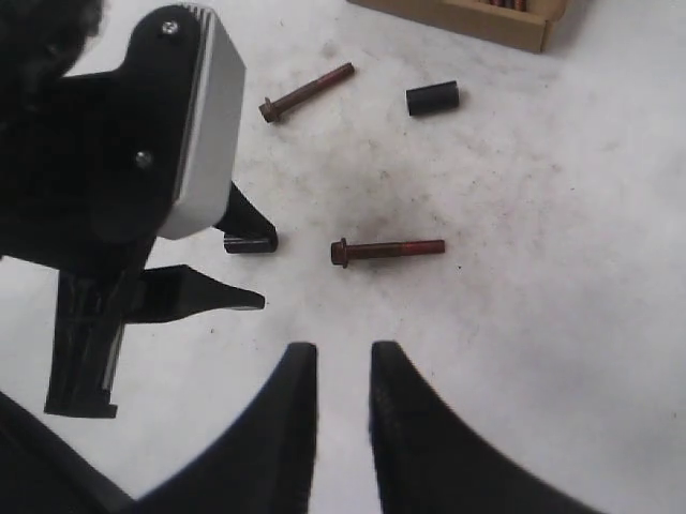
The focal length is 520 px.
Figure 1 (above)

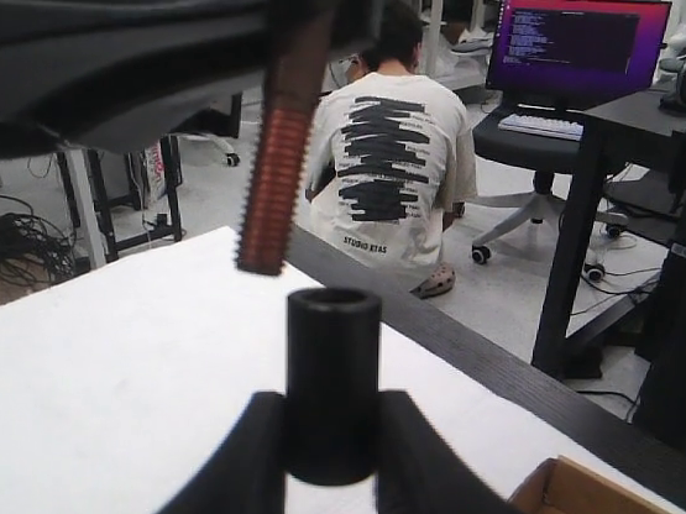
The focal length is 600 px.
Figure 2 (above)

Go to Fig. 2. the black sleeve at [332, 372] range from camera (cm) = 11
